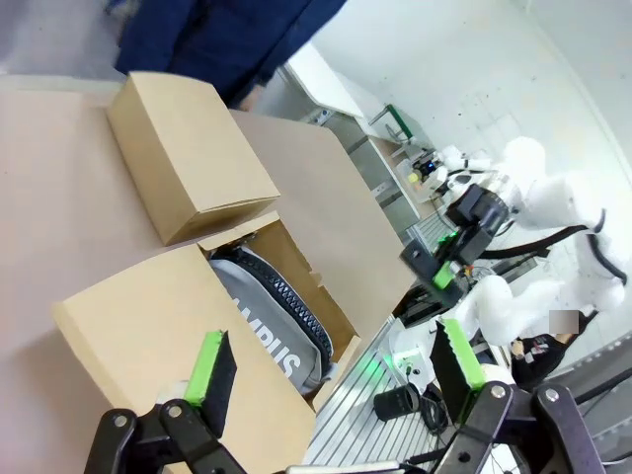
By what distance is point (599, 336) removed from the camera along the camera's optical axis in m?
2.812

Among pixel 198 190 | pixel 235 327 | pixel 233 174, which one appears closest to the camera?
pixel 235 327

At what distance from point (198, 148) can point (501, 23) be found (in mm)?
3652

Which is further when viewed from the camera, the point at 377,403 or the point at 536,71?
the point at 536,71

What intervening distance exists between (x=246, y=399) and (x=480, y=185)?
0.503 meters

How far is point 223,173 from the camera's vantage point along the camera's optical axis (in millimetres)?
471

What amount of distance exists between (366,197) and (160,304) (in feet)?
2.960

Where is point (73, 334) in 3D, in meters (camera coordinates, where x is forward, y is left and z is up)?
(0.208, 0.172, -0.065)

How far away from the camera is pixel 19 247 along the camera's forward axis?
289 millimetres

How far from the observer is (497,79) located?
2925mm

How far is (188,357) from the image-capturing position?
0.283m

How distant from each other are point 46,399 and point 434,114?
12.041ft

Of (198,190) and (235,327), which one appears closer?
(235,327)

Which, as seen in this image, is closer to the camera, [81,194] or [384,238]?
[81,194]

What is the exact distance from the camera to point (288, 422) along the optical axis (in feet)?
1.103

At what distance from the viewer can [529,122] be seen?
2.872m

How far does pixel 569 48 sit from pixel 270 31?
10.975 ft

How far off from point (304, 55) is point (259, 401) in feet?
5.330

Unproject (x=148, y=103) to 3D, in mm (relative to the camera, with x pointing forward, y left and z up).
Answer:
(417, 222, 185)

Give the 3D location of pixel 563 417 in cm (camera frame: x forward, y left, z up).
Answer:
(7.3, -6.8, -4.8)

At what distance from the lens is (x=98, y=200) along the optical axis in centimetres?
39.9

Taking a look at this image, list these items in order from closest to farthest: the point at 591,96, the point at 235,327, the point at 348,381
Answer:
1. the point at 235,327
2. the point at 348,381
3. the point at 591,96

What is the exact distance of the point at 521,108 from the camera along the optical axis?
287.7 centimetres
